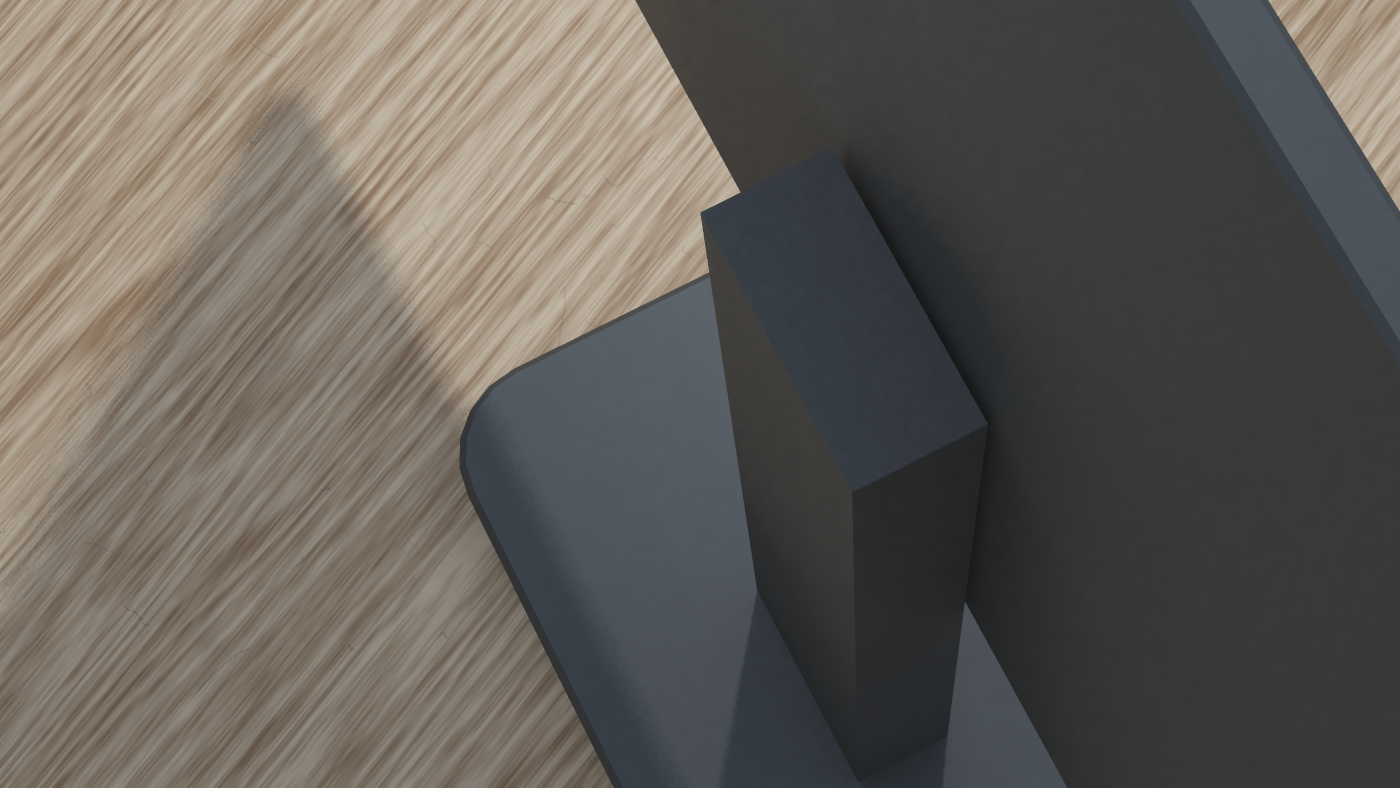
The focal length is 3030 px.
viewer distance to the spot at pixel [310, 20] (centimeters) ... 83
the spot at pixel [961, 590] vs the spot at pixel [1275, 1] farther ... spot at pixel [1275, 1]
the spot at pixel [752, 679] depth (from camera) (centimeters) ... 76
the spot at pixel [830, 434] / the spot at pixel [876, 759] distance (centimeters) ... 25
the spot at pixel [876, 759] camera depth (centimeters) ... 73
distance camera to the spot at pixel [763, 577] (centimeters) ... 73
